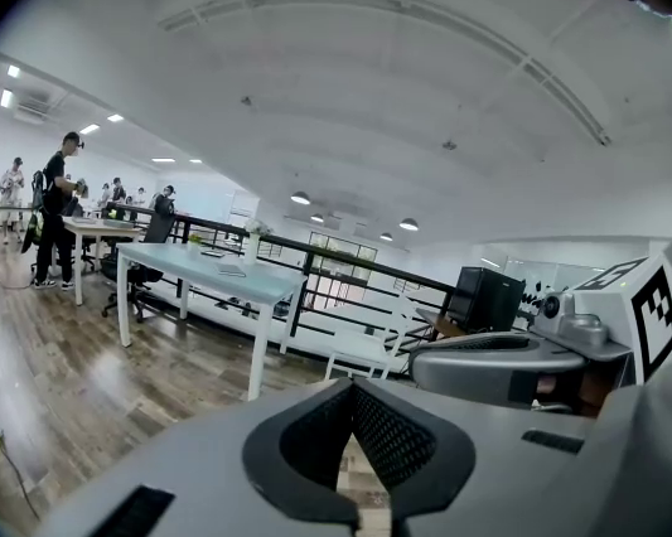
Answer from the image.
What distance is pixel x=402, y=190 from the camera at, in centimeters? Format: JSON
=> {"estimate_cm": 446.5}
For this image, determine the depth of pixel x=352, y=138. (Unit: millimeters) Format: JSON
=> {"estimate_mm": 3421}
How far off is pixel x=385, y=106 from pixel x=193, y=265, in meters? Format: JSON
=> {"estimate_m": 3.392}
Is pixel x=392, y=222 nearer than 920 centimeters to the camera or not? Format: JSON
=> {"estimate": true}
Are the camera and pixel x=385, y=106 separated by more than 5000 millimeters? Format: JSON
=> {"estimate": false}
